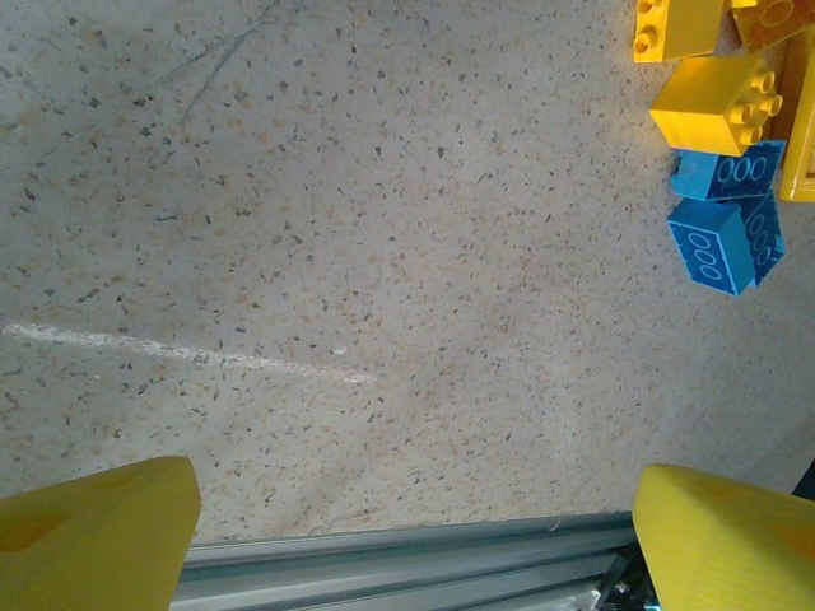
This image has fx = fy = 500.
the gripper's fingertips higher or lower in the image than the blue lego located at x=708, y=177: lower
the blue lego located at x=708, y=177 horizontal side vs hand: right
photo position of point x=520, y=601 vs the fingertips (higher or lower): lower
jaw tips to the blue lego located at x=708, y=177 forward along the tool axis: 7.6 in
